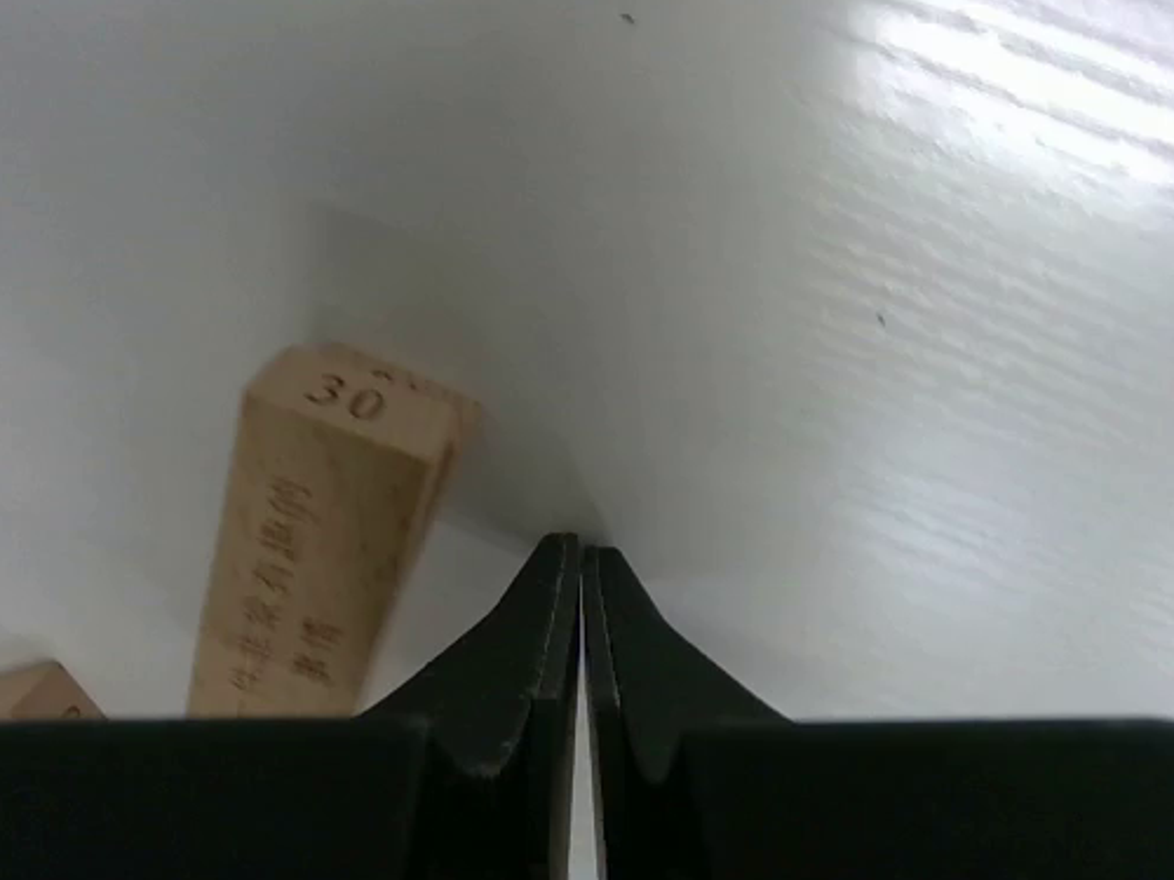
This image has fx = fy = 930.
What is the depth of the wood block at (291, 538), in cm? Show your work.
True size ≈ 2.5 cm
Opposite edges: (224, 510), (399, 584)
Apparent size = sqrt((399 - 224)^2 + (584 - 510)^2) = 190 px
Distance from the camera = focal length * true size / apparent size = 930 * 2.5 / 190 = 12.2 cm
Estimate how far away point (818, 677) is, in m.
0.154
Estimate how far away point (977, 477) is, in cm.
13.3
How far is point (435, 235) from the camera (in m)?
0.126
